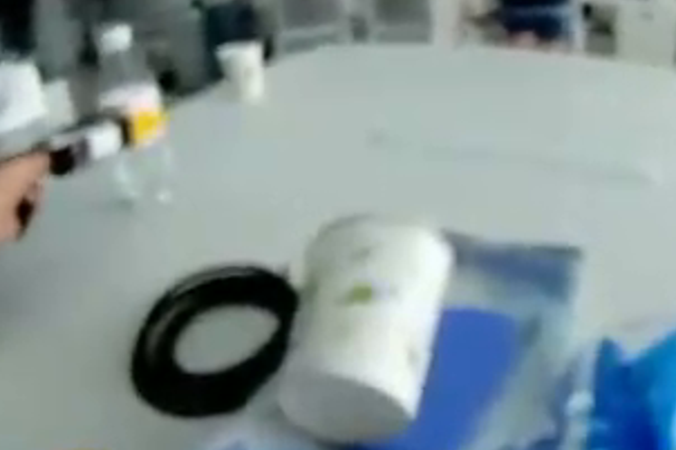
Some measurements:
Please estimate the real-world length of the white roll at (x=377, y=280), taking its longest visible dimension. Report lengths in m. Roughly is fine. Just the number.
0.09
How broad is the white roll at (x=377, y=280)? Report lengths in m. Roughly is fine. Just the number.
0.05
